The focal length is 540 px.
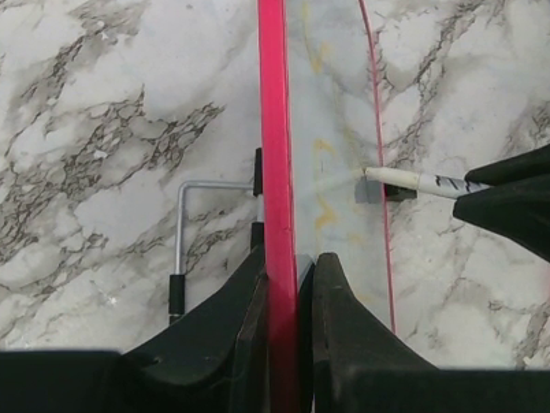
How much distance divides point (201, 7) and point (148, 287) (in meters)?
0.209

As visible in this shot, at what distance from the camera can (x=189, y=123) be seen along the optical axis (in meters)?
0.385

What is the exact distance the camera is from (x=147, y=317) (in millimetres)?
356

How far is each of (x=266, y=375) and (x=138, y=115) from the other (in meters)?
0.296

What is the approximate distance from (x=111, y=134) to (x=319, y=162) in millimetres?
248

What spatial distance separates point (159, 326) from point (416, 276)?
0.192m

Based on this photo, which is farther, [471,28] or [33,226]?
[471,28]

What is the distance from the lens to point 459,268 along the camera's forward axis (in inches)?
16.35

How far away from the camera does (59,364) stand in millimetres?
36

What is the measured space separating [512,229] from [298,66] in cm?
15.3

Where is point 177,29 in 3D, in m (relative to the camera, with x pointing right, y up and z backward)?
(-0.071, 0.130, -0.396)

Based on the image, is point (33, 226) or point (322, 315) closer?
point (322, 315)

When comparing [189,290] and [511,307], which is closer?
[189,290]

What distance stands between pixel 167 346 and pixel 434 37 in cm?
43.0

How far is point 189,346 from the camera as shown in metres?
0.084

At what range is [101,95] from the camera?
0.375 m

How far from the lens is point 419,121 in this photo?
431mm

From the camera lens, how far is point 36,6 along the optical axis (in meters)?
0.375

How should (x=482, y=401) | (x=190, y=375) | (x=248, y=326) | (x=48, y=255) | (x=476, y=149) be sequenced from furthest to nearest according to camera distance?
1. (x=476, y=149)
2. (x=48, y=255)
3. (x=248, y=326)
4. (x=190, y=375)
5. (x=482, y=401)

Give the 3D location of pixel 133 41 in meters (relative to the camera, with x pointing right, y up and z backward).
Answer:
(-0.100, 0.117, -0.387)

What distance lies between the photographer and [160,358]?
0.077 m

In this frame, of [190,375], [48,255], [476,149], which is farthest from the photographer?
[476,149]

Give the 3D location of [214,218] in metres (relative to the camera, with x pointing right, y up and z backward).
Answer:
(-0.042, -0.008, -0.377)
